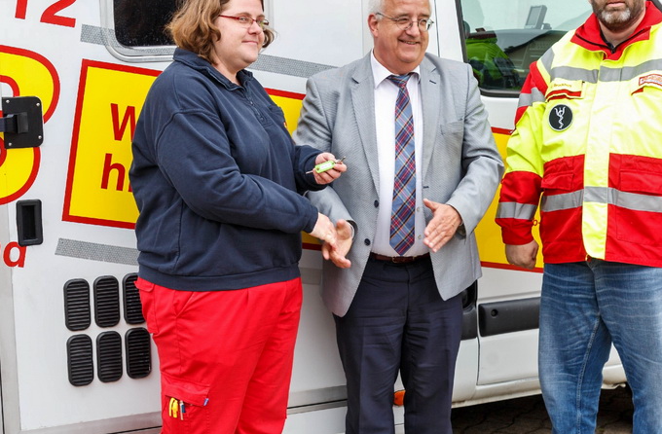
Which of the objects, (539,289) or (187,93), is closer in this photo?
(187,93)

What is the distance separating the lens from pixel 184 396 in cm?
364

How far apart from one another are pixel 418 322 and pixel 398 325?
64mm

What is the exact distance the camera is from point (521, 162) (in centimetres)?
422

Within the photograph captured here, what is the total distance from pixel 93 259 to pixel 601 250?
157 centimetres

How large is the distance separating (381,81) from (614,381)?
1.74 meters

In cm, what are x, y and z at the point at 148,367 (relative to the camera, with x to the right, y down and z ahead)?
(-57, 47, 404)

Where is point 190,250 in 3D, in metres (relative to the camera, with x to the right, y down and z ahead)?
(-0.39, 0.09, 3.60)

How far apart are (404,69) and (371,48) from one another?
290 mm

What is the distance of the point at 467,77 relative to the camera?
4.18 m

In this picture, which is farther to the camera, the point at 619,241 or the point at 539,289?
the point at 539,289

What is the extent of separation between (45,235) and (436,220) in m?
1.17

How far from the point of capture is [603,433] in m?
5.29

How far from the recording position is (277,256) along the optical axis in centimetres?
374

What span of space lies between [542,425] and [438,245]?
176cm

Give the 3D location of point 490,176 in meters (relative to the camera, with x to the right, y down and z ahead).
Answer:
(0.51, -0.13, 4.10)

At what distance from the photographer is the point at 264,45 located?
12.3ft

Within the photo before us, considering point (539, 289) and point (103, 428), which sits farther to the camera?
point (539, 289)

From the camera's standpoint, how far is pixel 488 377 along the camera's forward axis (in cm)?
471

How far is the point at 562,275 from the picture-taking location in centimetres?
428

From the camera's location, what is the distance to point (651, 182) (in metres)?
3.99
